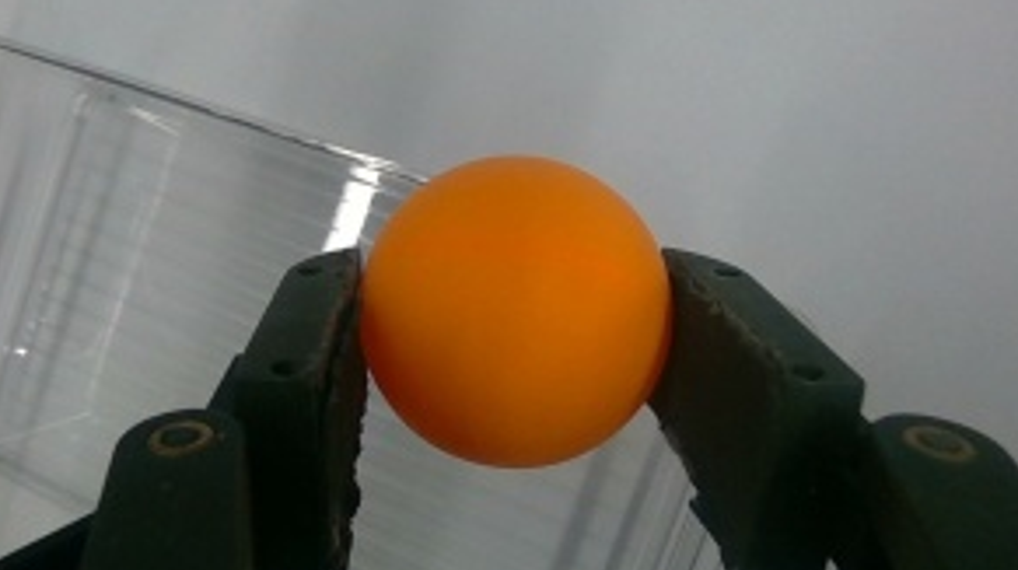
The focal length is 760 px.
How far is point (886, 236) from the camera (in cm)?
22.6
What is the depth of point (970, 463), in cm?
6.5
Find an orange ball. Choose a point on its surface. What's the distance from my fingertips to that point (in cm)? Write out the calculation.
Where the fingertips would meet: pixel (509, 313), depth ≈ 11.4 cm
Orange ball: pixel (512, 278), depth ≈ 7.6 cm
Ahead = object depth - fingertip depth = 7.6 - 11.4 = -3.8 cm
Right of the fingertips ≈ -0.3 cm
Down from the fingertips ≈ -0.6 cm
Distance = √(ahead² + right² + down²) = √((-3.8)² + (-0.3)² + (-0.6)²) = 3.9 cm
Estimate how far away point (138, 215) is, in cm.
28.1
